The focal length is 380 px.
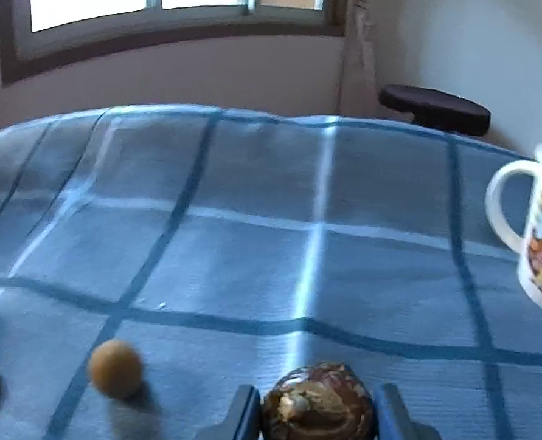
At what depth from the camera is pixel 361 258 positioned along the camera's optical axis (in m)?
0.23

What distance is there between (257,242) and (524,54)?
2.26 metres

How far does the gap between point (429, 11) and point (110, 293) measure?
2469 millimetres

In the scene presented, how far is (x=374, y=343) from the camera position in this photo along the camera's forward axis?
17.1cm

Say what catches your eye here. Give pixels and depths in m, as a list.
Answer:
- dark stool (435, 109): 1.697 m
- small round tan fruit (116, 367): 0.138 m
- dark brown mottled fruit (318, 425): 0.094 m
- cloth-covered table (326, 249): 0.237 m

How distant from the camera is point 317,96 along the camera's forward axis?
213.8 centimetres

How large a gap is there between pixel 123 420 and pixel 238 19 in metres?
1.75

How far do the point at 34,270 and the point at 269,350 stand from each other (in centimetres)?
17.7

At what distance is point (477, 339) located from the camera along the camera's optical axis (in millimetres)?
172

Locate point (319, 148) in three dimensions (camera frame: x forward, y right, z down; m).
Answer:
(0.293, 0.037, -0.058)

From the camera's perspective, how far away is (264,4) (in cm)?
170.2

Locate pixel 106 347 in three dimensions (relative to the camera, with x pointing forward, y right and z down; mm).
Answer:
(146, -74, 52)

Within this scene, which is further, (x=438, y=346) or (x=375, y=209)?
(x=375, y=209)

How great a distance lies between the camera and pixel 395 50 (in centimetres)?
221.5

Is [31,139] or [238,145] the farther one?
[31,139]

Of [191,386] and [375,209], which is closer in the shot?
[191,386]

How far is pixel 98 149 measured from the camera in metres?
0.33

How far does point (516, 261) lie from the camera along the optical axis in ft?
0.77
